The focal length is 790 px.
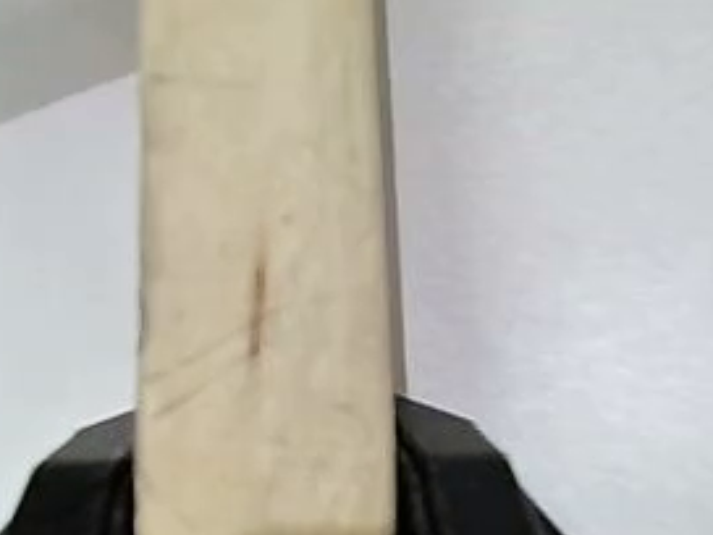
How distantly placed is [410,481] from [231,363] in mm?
20

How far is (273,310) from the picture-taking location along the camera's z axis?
7.5 cm

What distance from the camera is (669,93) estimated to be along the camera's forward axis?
0.116 metres

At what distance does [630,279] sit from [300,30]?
2.06 inches

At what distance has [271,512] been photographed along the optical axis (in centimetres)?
6.7

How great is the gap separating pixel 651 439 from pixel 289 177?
0.183 feet

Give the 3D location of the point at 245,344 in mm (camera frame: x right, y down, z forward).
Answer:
(-10, 7, 73)

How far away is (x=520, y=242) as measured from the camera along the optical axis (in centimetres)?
11.2

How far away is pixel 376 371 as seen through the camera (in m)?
0.073

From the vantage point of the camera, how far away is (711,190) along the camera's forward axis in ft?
0.360

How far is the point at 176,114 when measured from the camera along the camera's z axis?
84 mm

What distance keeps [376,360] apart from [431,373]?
0.035m

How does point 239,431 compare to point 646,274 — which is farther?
point 646,274

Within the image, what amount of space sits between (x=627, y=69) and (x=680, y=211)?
2.2cm

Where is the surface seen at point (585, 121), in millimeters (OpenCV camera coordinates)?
(32, -20, 117)

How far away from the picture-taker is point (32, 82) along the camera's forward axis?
0.138 meters

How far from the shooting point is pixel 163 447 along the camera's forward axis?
68 millimetres

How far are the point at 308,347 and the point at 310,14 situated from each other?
37 millimetres

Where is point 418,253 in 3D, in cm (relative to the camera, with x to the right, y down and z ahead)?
(0.9, -0.2, 11.4)
